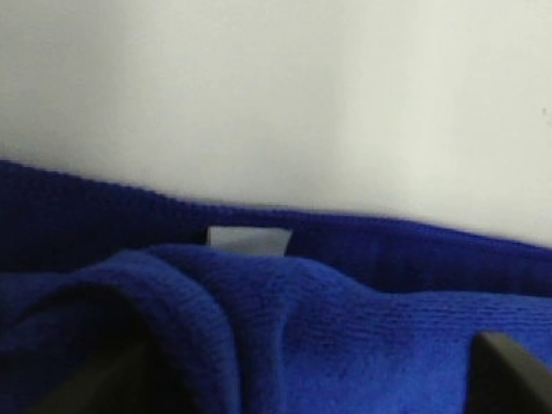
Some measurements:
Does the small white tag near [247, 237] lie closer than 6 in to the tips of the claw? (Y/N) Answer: Y
